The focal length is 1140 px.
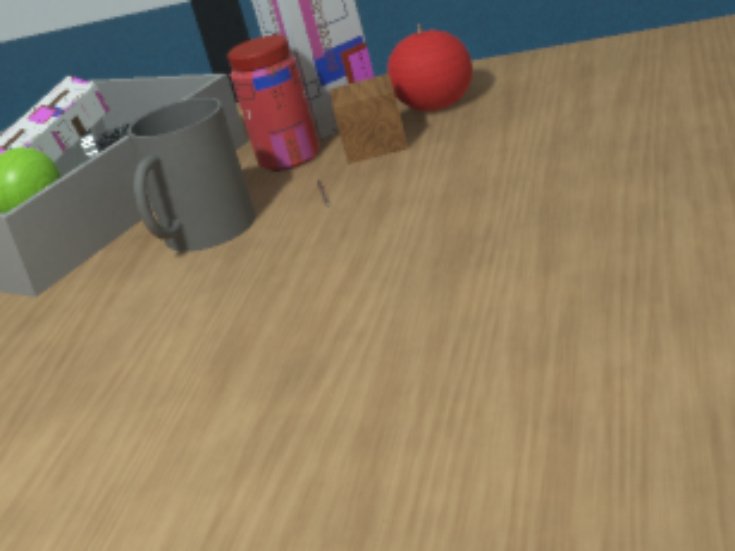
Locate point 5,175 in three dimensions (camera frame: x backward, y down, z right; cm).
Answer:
(-95.6, -8.6, -31.3)

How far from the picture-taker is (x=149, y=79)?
1146mm

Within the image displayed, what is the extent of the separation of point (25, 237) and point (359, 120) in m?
0.305

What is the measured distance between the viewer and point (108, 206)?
3.212 feet

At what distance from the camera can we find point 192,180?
897 millimetres

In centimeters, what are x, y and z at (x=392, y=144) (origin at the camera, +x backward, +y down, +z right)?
(-100.8, -11.6, 2.2)

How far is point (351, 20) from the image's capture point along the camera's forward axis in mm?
1061

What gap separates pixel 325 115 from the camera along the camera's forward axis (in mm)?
1076

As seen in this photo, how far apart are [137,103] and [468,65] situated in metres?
0.357

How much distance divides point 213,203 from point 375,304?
198mm

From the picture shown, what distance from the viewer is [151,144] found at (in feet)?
2.903

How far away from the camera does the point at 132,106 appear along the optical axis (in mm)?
1181

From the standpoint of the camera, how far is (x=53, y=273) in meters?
0.934
